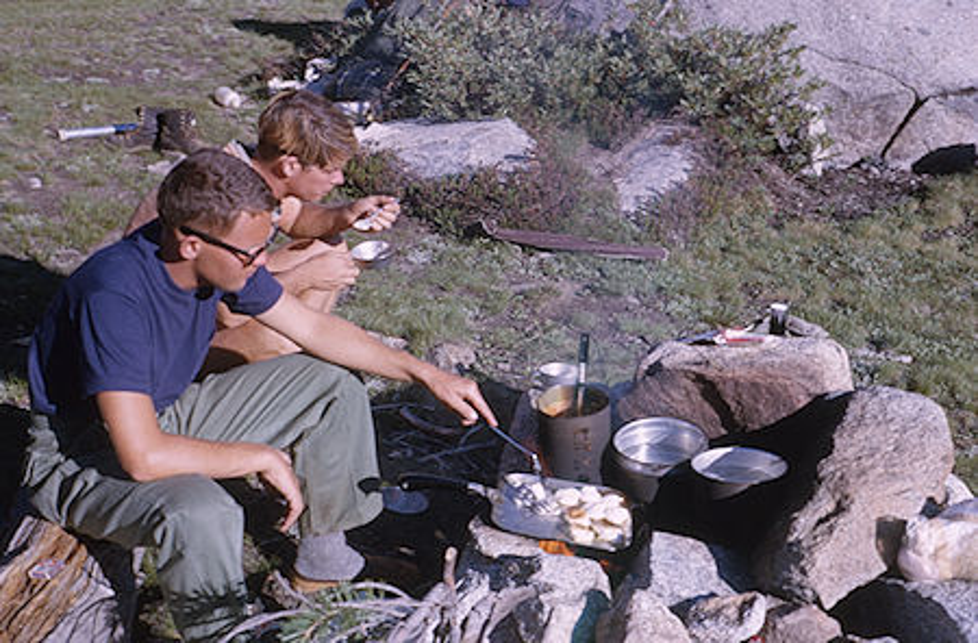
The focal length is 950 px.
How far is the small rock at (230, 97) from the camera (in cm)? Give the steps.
Opposite edges: (213, 90), (242, 106)
True size parallel to the image plane: about 40.5 cm
Apparent size = sqrt((242 - 213)^2 + (106 - 90)^2) = 33 px
Distance from the camera = focal length * true size / apparent size = 950 * 40.5 / 33 = 1165.9 cm
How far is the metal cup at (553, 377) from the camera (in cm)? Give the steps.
Opposite edges: (534, 377), (577, 371)
True size parallel to the image plane: about 21.5 cm
Apparent size = sqrt((577 - 534)^2 + (377 - 371)^2) = 43 px
Distance from the camera = focal length * true size / apparent size = 950 * 21.5 / 43 = 475.0 cm
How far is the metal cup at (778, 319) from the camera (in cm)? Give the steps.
Opposite edges: (779, 302), (775, 335)
True size parallel to the image plane: about 16.9 cm
Apparent size = sqrt((779 - 775)^2 + (335 - 302)^2) = 33 px
Distance from the camera = focal length * true size / apparent size = 950 * 16.9 / 33 = 486.5 cm
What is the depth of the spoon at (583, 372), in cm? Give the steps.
Opposite edges: (585, 332), (580, 412)
True size parallel to the image plane: about 35.4 cm
Apparent size = sqrt((585 - 580)^2 + (412 - 332)^2) = 80 px
Distance from the camera = focal length * true size / apparent size = 950 * 35.4 / 80 = 420.4 cm
